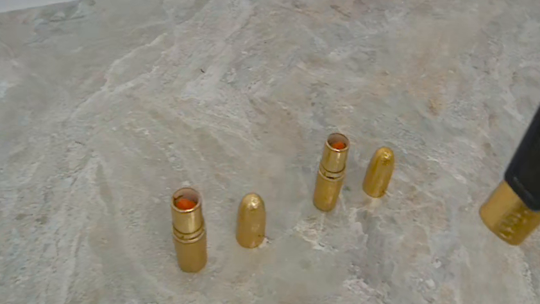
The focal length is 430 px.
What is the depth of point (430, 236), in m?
0.322
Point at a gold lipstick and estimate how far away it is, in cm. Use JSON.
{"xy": [187, 202], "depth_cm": 23.9}
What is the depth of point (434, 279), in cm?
29.7
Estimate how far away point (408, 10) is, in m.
0.539
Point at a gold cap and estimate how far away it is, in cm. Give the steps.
Position in the image: (379, 170)
Opposite edges: (370, 196), (388, 148)
Size in the image = sqrt((388 - 370)**2 + (196 - 148)**2) = 51 px
Actual size ~ 4.0 cm
Distance from the camera = focal length * actual size / size in the image = 430 * 4.0 / 51 = 33.7 cm
